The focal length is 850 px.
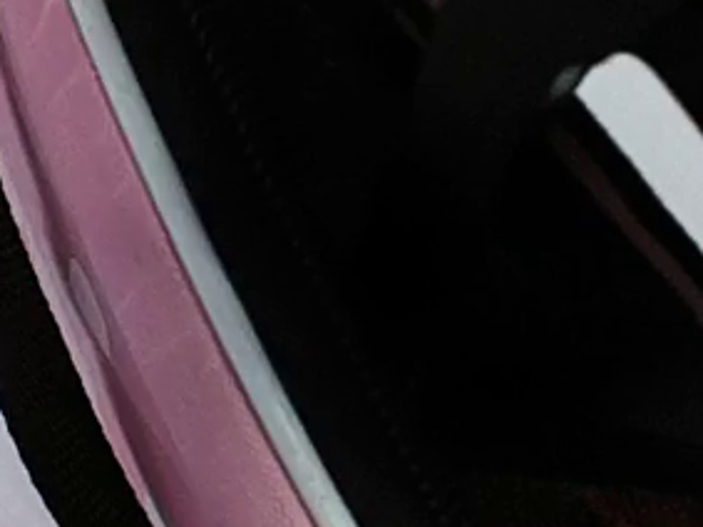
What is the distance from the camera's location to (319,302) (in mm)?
73

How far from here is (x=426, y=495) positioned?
7.2 centimetres

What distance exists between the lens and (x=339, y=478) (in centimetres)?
7.0

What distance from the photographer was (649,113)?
1.108 ft

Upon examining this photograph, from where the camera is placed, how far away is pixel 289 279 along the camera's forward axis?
0.073 m

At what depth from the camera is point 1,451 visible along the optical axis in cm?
32.0

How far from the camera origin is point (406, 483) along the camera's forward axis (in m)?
0.072

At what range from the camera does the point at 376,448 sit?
2.83 inches

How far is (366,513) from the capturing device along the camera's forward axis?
0.230ft
